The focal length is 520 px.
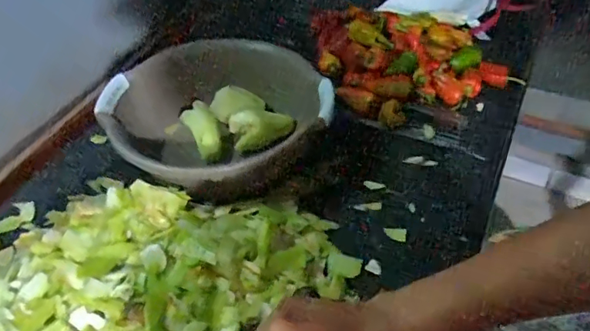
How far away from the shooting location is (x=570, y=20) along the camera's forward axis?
109.1 cm

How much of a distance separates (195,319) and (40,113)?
108.2cm

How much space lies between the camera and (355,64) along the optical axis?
1.073 meters

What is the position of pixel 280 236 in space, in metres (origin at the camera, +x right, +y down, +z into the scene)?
(-0.022, 0.109, 0.791)

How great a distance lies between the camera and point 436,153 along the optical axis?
93.3 centimetres

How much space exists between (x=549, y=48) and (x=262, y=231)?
804mm

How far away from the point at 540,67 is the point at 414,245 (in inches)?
24.35

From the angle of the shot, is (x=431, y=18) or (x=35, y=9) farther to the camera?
(x=35, y=9)

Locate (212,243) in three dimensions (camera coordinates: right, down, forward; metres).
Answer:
(-0.111, 0.105, 0.692)

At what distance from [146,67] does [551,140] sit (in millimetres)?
1489

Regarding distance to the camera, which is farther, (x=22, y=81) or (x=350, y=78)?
(x=22, y=81)

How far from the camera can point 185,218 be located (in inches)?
29.06

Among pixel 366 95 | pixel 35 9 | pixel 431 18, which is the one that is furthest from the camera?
pixel 35 9

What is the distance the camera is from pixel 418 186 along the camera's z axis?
0.884m

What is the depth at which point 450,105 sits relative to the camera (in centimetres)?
101.6

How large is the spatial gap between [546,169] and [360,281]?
1.424 m

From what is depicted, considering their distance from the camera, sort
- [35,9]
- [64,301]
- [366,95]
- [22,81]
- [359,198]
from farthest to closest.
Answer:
[22,81] > [35,9] > [366,95] > [359,198] > [64,301]

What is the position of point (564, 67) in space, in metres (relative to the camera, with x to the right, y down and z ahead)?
(0.609, -0.222, 1.166)

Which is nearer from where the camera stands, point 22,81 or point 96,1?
point 96,1

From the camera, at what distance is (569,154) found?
6.101 feet

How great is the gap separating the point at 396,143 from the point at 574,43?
19.17 inches

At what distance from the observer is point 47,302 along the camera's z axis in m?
0.634

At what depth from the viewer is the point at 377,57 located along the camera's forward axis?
1.067 metres
